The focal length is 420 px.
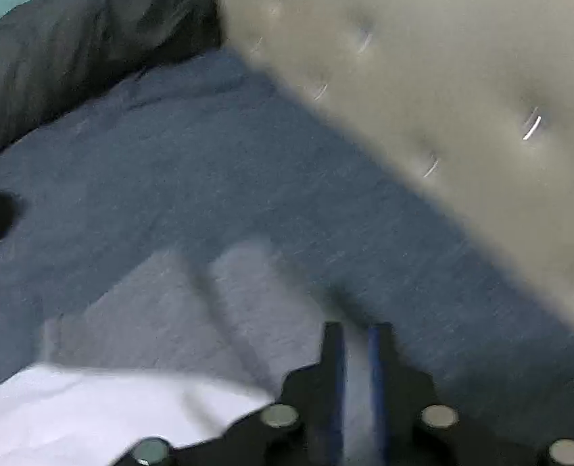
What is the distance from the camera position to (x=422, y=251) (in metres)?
0.357

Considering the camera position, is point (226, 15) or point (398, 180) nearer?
point (398, 180)

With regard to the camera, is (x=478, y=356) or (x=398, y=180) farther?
(x=398, y=180)

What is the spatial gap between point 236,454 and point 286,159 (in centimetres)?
43.4

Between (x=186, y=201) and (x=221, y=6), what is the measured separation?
0.421 m

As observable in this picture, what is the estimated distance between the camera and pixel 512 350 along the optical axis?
27.5 centimetres

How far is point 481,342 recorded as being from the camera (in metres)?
0.287

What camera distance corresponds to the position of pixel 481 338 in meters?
0.289

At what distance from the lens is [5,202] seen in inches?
21.52

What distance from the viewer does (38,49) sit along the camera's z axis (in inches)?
25.09

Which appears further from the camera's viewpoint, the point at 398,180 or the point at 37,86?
the point at 37,86

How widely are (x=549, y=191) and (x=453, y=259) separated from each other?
0.109m

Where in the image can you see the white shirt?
[19, 442]

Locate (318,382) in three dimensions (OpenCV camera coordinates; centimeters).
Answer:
(0.7, 3.6, 9.4)

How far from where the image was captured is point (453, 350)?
0.946 ft

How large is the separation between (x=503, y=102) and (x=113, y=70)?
708 millimetres

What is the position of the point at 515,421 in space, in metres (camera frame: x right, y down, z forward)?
(0.155, 0.135, 0.239)

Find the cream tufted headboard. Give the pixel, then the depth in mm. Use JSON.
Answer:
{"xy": [560, 71], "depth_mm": 210}

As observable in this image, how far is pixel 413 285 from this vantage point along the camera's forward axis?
1.105 ft

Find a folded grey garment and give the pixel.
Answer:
[195,307]
